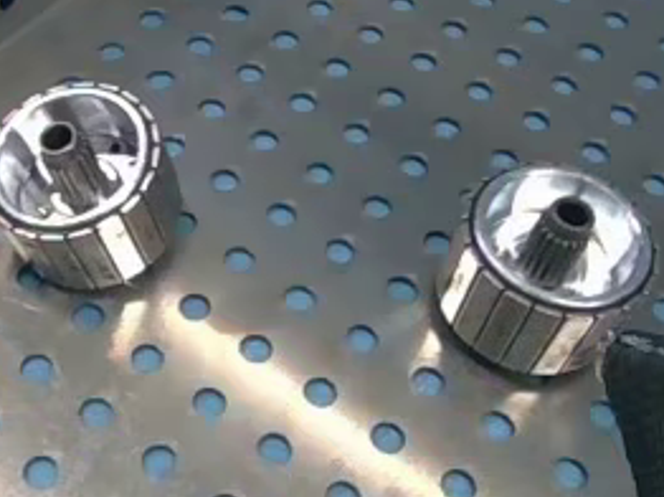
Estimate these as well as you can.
The camera's distance to the spot at column 163, row 328 comes out to 212 mm.
The camera's distance to the spot at column 442, row 488 comes out to 204 mm.
Of the two, the spot at column 394, row 257 and the spot at column 64, row 214, the one nearest the camera is the spot at column 64, row 214.
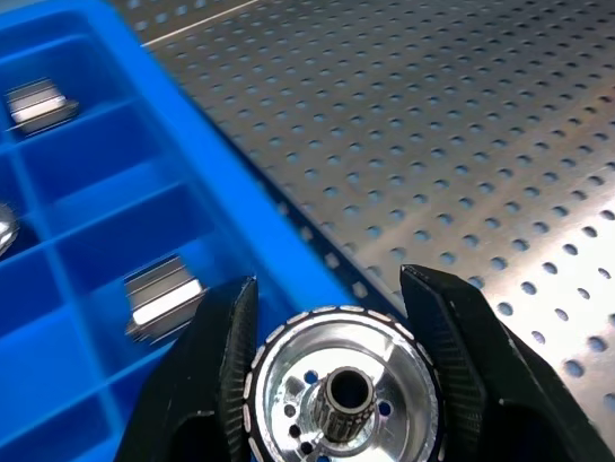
The camera's distance to the spot at column 585, row 153 comes out to 293 mm.
The camera's distance to the spot at column 135, row 312 comes out to 156 mm.
Of the two, the spot at column 300, row 181 and the spot at column 161, row 296, the one nearest the camera is the spot at column 161, row 296.
